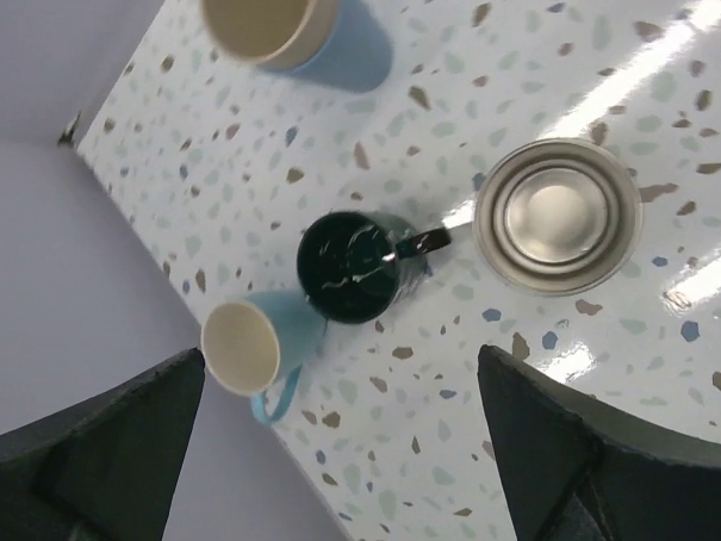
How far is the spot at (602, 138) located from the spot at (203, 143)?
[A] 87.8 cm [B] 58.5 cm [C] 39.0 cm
C
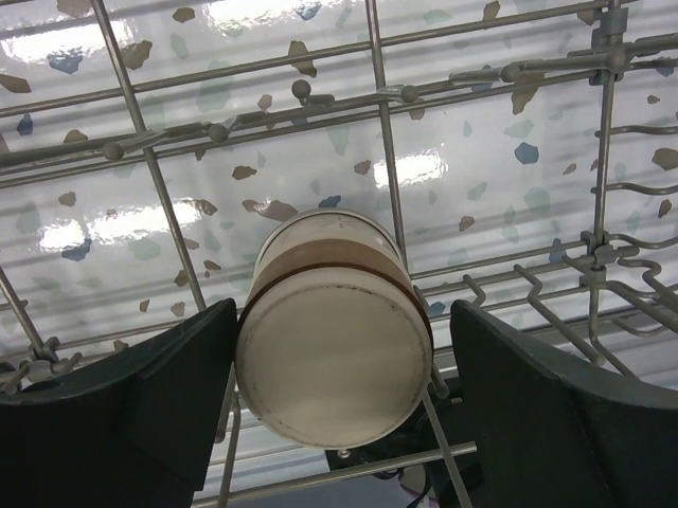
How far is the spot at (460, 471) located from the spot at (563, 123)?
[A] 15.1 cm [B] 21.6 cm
B
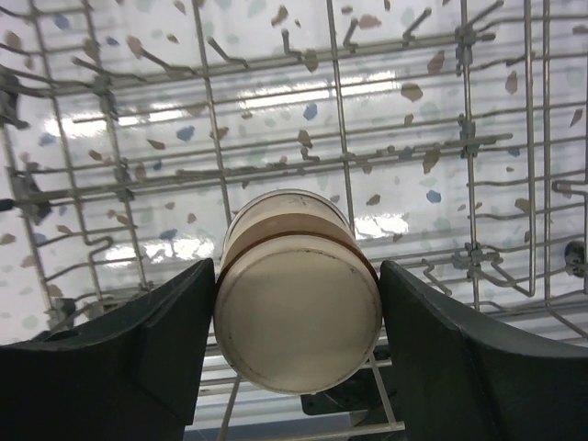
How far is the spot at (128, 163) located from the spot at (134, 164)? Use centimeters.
0.8 cm.
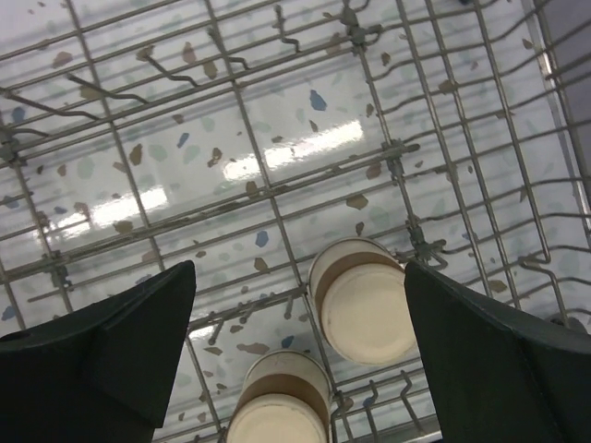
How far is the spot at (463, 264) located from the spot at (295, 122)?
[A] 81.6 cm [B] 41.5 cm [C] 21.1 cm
C
